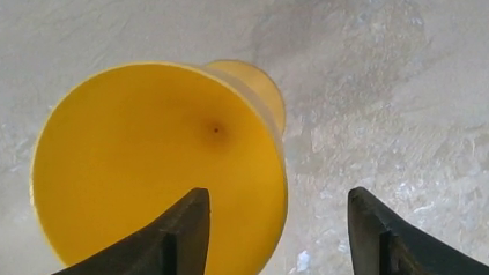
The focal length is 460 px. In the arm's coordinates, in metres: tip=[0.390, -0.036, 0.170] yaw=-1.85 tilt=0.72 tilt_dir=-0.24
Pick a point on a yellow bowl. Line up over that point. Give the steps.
Yellow bowl: at (147, 132)
Going straight down, the gripper lands at: (278, 197)
Gap right in the picture ≈ -0.058 m
Gap up in the picture ≈ 0.016 m
Picture right, in the arm's axes = (cos(yaw), sin(yaw)) = (cos(-1.85), sin(-1.85)) = (-0.276, -0.961)
Picture up, in the arm's axes = (-sin(yaw), cos(yaw)) = (0.961, -0.276)
Move = gap right × picture right + gap up × picture up = -0.058 × (-0.276, -0.961) + 0.016 × (0.961, -0.276) = (0.031, 0.051) m
New position = tip + move = (0.390, -0.036) + (0.031, 0.051) = (0.421, 0.015) m
Length of the move = √(0.031² + 0.051²) = 0.060 m
Lined up before moving (within 0.02 m)? 0.060 ≥ 0.02, so no
